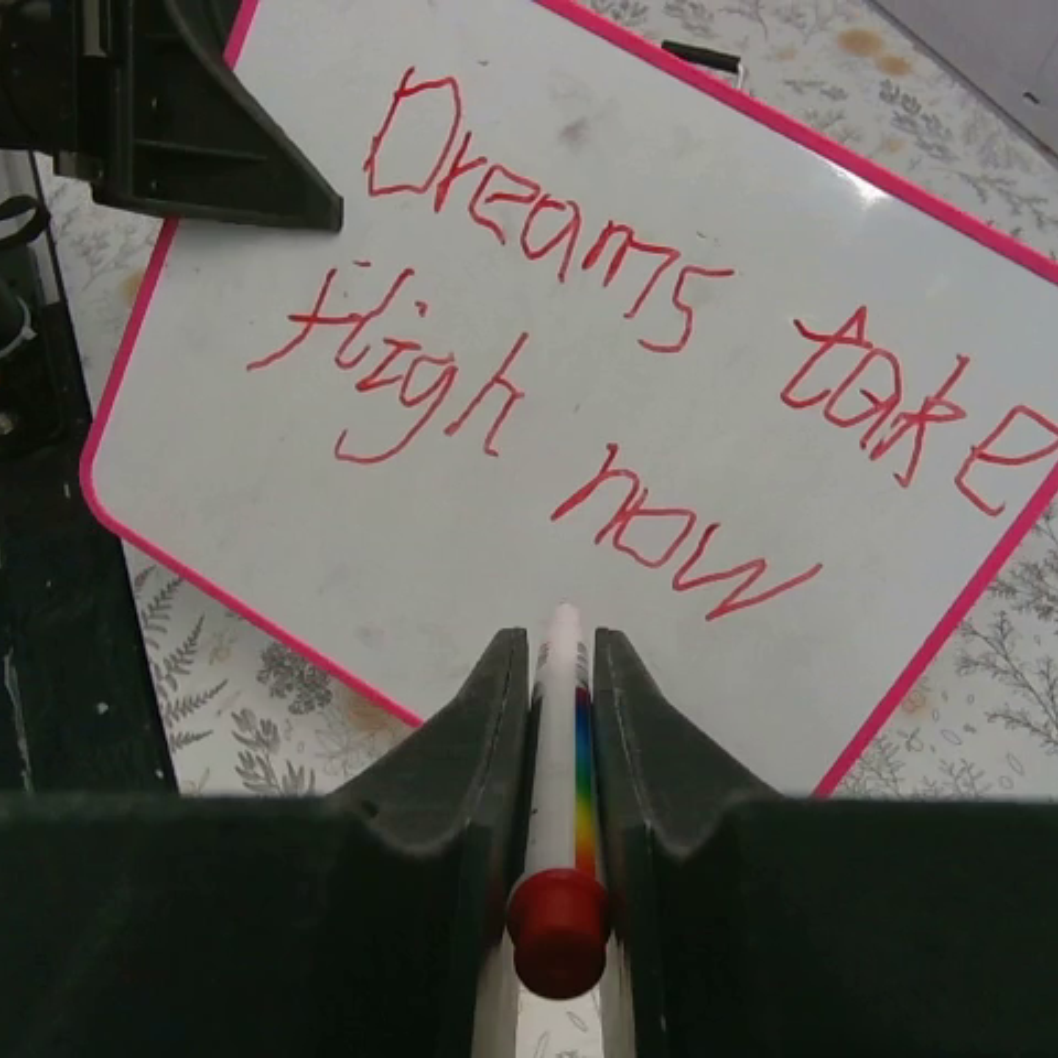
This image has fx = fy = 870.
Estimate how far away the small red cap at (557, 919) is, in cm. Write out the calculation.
Real size: about 1.2 cm
Edge pixels: (557, 869), (557, 999)
Size in pixels = 999 - 869 = 130 px
Depth = focal length * real size / size in pixels = 870 * 1.2 / 130 = 8.0 cm
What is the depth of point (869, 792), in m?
0.420
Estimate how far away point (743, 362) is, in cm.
30.9
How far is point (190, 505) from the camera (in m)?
0.371
